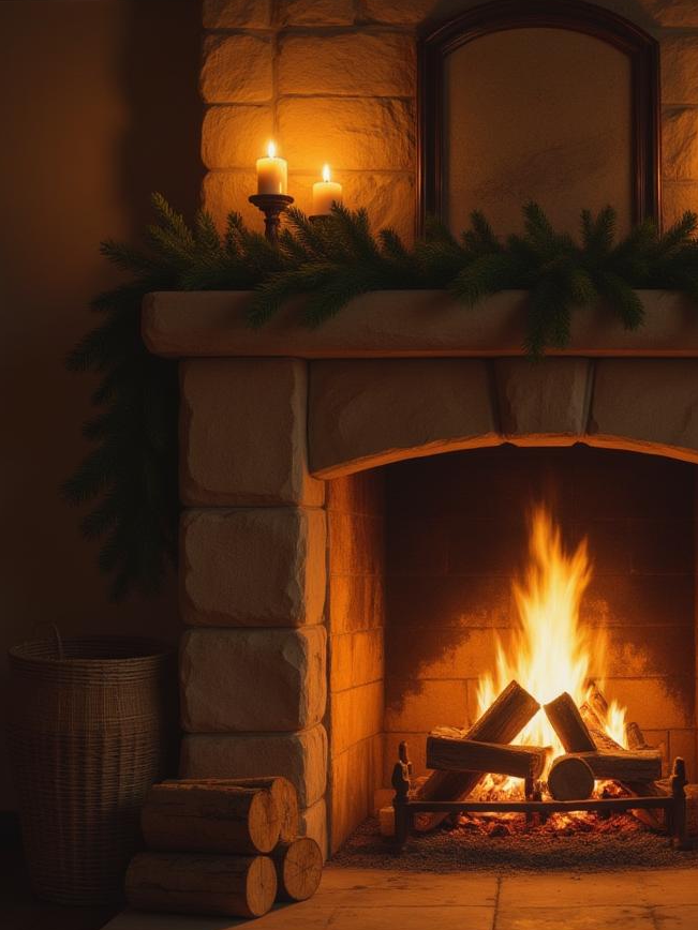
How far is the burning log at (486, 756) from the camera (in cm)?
318.0
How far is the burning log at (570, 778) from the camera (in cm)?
312.3
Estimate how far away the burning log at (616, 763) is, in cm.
318.2
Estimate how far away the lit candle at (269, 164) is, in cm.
292.4
